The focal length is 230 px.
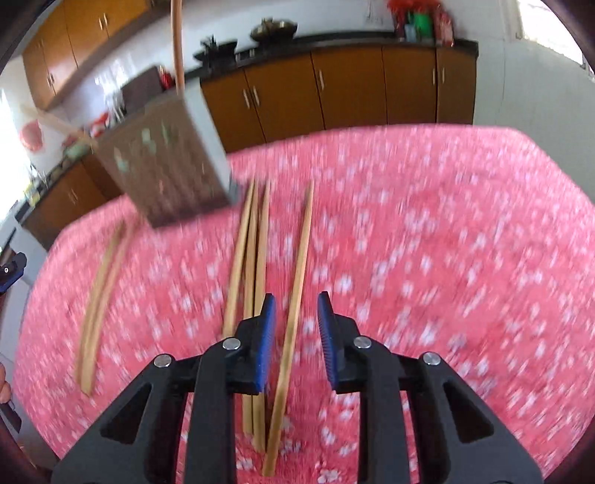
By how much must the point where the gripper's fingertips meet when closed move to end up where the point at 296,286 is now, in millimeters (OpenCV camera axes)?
(-2, -4, 39)

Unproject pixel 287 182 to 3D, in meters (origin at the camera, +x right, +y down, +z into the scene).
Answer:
(-0.011, -0.071, 0.268)

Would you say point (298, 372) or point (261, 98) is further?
point (261, 98)

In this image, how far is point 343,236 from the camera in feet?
0.643

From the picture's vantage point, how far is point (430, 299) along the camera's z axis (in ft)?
0.456

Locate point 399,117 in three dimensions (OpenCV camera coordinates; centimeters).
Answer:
(66.9, -81.6, 123.6)

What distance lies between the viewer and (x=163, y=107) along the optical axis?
15.3 centimetres

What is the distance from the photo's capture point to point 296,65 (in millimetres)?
998

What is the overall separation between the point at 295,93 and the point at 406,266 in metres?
1.306

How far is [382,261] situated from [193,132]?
202 millimetres

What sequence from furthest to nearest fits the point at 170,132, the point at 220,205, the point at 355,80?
1. the point at 355,80
2. the point at 220,205
3. the point at 170,132

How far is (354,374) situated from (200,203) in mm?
241

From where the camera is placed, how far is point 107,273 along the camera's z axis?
233mm

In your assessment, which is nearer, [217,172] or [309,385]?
[309,385]

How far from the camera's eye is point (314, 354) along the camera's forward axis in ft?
0.444

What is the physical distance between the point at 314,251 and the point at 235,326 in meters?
0.088

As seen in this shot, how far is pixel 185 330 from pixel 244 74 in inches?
52.50

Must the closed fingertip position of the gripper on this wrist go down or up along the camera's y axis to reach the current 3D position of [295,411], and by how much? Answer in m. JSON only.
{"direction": "down", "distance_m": 0.066}

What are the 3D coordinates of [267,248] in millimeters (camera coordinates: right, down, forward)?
(-27, 6, 205)

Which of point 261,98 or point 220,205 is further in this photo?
point 261,98

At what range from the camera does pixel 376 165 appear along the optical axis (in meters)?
0.260

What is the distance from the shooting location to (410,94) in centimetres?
110.3

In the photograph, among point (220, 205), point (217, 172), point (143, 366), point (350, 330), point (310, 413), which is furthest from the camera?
point (220, 205)

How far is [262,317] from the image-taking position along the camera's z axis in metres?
0.099

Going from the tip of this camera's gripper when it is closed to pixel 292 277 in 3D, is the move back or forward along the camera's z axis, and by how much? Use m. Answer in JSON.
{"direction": "forward", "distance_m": 0.049}

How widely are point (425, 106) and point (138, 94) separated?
88.32 inches

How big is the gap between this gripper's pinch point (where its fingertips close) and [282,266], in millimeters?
62
